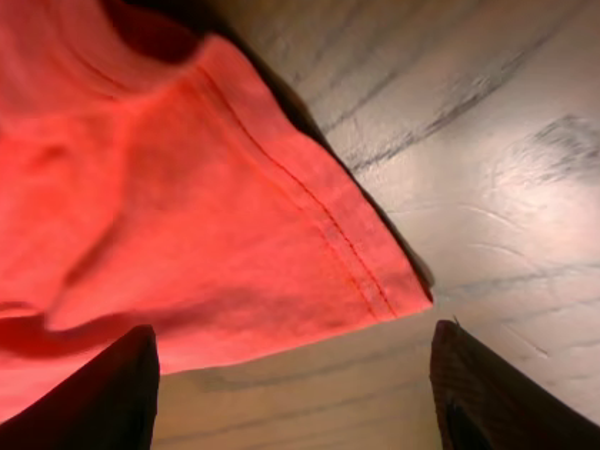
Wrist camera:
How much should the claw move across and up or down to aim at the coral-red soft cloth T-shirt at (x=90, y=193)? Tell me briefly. Slide 6.8 cm left and 0.6 cm up.
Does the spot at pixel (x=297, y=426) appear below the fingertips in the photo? Yes.
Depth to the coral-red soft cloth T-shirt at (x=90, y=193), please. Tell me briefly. Close to 15.6 cm.
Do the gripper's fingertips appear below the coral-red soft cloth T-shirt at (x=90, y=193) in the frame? Yes.
